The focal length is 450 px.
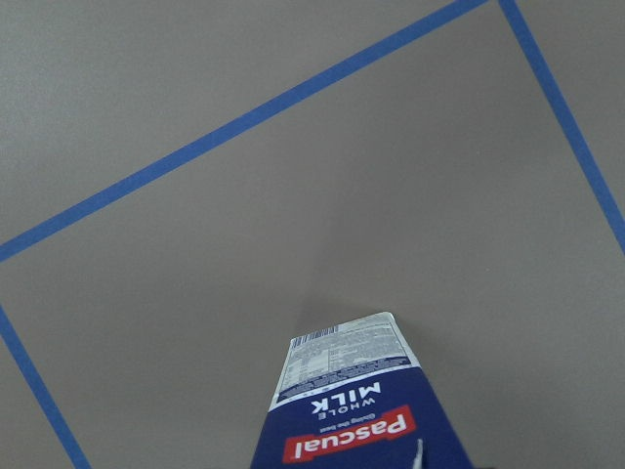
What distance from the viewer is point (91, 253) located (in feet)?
1.015

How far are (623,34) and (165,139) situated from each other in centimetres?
31.2

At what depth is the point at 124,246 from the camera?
309 millimetres

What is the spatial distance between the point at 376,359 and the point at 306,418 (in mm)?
51

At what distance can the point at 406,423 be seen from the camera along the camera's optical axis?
0.547 ft

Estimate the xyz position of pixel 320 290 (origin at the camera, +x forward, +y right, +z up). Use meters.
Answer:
(0.309, 0.005, -0.036)

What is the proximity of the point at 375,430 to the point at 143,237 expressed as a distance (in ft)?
0.688

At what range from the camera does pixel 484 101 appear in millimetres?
302

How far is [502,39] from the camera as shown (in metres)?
0.300

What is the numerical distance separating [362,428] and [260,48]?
0.799 ft

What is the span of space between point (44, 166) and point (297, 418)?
24.4 cm

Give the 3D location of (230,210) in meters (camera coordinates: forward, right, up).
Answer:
(0.307, -0.055, 0.018)

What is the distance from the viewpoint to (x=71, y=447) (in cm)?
31.4

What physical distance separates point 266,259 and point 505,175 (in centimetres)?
17.0

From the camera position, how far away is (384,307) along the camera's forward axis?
1.012 feet

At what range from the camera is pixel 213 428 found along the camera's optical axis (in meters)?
0.313

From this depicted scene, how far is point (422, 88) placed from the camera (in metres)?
0.302

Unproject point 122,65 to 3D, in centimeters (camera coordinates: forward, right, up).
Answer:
(30.5, -12.8, 11.5)
